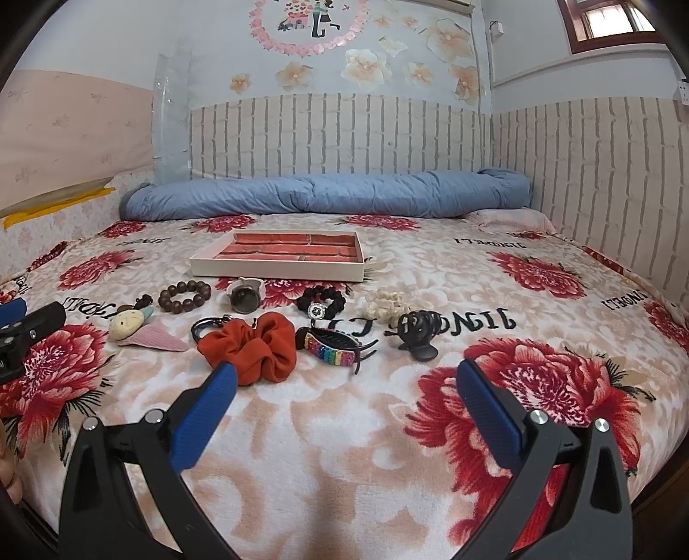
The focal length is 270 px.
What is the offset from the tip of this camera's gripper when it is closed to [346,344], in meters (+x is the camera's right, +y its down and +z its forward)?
(0.000, 0.028, 0.144)

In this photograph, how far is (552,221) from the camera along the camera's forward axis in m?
0.891

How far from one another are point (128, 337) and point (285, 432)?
0.247 meters

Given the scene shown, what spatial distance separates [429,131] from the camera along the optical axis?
1.295 meters

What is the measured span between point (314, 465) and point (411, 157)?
1528mm

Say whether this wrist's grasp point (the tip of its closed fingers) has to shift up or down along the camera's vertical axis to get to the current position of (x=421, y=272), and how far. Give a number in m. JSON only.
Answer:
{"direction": "up", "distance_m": 0.057}

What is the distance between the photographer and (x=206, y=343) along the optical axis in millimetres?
230

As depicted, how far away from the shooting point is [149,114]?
39.77 inches

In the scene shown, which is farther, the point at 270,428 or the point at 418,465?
the point at 270,428

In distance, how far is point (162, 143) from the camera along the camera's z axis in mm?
1191

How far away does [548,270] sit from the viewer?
0.563 meters

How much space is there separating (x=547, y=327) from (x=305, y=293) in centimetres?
37.9

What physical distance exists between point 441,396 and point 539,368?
5.40 inches

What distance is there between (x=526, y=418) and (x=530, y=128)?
1459 mm

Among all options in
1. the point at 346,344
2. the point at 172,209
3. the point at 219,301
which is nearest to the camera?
the point at 346,344

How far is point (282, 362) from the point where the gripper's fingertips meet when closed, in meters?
0.116

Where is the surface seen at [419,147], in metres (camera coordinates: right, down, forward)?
(0.425, -0.773, 1.339)

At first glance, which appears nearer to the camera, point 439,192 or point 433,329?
point 433,329

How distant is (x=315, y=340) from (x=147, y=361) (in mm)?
202

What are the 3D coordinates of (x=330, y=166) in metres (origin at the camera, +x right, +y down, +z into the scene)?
(-0.082, -0.644, 1.374)

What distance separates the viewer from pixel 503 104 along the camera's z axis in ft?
3.548

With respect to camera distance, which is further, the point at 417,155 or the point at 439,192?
the point at 417,155

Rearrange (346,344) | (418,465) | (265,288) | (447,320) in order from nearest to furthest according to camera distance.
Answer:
(418,465)
(346,344)
(447,320)
(265,288)

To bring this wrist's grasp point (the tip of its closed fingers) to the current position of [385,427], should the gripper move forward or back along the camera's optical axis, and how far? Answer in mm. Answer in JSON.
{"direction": "forward", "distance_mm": 58}

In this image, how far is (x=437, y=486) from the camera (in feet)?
0.436

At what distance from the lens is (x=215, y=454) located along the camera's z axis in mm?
147

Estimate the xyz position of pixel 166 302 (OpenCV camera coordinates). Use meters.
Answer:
(-0.279, 0.031, 0.345)
